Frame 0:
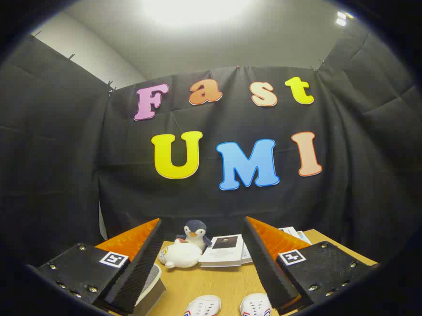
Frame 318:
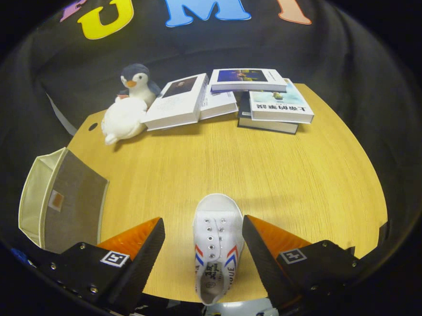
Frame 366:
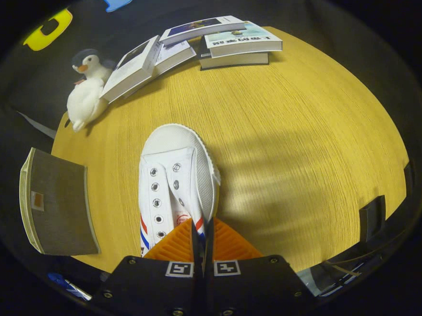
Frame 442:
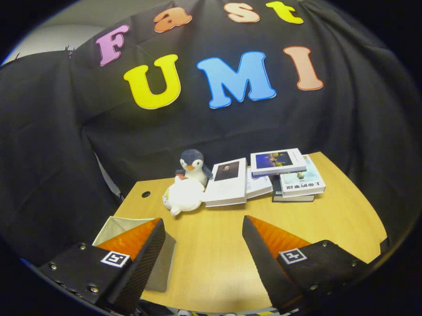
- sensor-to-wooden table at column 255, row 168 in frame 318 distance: 13.6 inches
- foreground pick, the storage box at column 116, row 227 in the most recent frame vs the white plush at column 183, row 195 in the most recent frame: The storage box
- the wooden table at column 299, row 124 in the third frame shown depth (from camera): 9.0 inches
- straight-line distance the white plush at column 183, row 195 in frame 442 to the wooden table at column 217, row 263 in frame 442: 12.6 inches
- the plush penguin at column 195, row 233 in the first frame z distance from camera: 24.6 inches
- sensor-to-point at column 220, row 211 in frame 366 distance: 8.5 inches
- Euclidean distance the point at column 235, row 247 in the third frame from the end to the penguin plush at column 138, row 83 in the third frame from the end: 22.3 inches
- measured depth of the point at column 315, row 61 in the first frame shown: 59.5 inches
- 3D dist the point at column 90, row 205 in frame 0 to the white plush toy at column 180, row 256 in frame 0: 32.4 inches
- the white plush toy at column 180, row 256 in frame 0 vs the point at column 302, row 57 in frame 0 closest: The white plush toy at column 180, row 256 in frame 0
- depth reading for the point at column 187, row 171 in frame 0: 37.1 inches
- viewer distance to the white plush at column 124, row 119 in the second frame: 15.9 inches
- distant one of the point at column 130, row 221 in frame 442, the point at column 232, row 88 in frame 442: The point at column 232, row 88 in frame 442
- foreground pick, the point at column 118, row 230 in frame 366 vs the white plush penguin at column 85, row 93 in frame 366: The point at column 118, row 230 in frame 366
